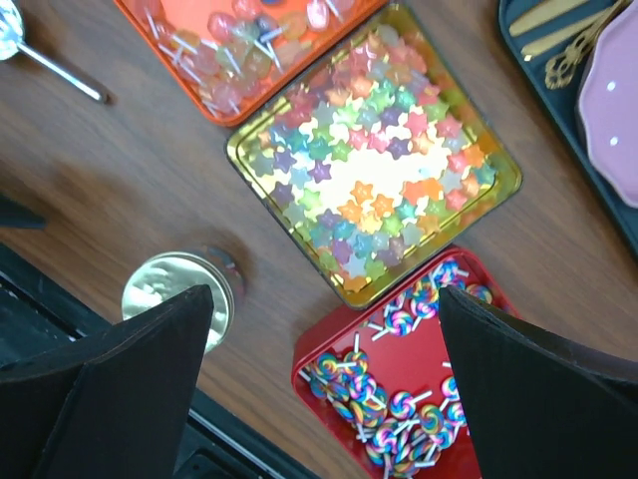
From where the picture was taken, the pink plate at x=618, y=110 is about 0.334 m away.
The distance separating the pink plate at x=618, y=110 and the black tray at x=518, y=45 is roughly 0.104 m.
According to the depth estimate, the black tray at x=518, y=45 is 0.327 m from the camera.
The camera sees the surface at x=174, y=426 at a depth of 0.114 m.
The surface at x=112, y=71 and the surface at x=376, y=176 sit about 0.240 m from each other.
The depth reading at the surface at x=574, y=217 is 0.360 m.
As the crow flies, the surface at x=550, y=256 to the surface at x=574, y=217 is 0.042 m.
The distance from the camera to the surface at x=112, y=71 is 0.326 m.
